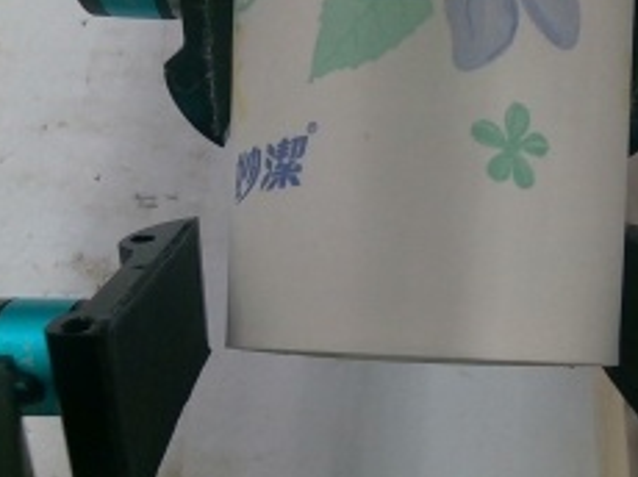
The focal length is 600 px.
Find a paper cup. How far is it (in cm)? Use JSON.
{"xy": [434, 40], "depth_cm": 5.7}
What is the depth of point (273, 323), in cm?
6.2
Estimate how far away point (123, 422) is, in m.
0.072
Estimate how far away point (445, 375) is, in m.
0.208
